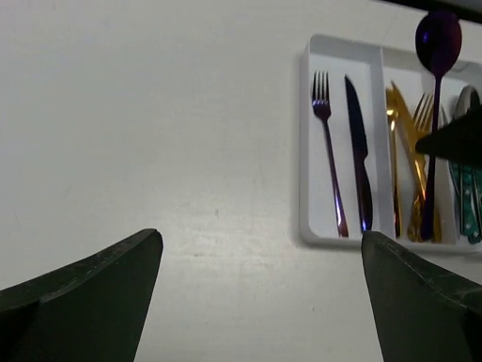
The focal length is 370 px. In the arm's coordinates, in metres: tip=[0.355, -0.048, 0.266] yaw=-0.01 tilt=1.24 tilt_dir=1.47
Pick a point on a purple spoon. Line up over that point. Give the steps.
Purple spoon: pixel (440, 31)
Spot straight below the gripper: (206, 294)
Offset right in the picture ≈ 0.173 m
Offset up in the picture ≈ 0.212 m
Picture right, in the arm's axes = (cos(yaw), sin(yaw)) = (cos(-0.01), sin(-0.01)) = (1.000, -0.010)
Picture up, in the arm's axes = (-sin(yaw), cos(yaw)) = (0.010, 1.000)
Move = offset right × picture right + offset up × picture up = 0.173 × (1.000, -0.010) + 0.212 × (0.010, 1.000) = (0.175, 0.210) m
Target = tip + move = (0.355, -0.048) + (0.175, 0.210) = (0.530, 0.162) m
Length of the move = √(0.175² + 0.210²) = 0.273 m
Lined up already (within 0.02 m)? 0.273 ≥ 0.02, so no
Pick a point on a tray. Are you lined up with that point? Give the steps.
Tray: pixel (370, 66)
Spot straight below the gripper: (206, 294)
Offset right in the picture ≈ 0.204 m
Offset up in the picture ≈ 0.311 m
Picture right, in the arm's axes = (cos(yaw), sin(yaw)) = (cos(-0.01), sin(-0.01)) = (1.000, -0.010)
Picture up, in the arm's axes = (-sin(yaw), cos(yaw)) = (0.010, 1.000)
Move = offset right × picture right + offset up × picture up = 0.204 × (1.000, -0.010) + 0.311 × (0.010, 1.000) = (0.207, 0.309) m
Target = tip + move = (0.355, -0.048) + (0.207, 0.309) = (0.562, 0.261) m
Length of the move = √(0.207² + 0.309²) = 0.372 m
Lined up (within 0.02 m)? 0.372 ≥ 0.02, so no
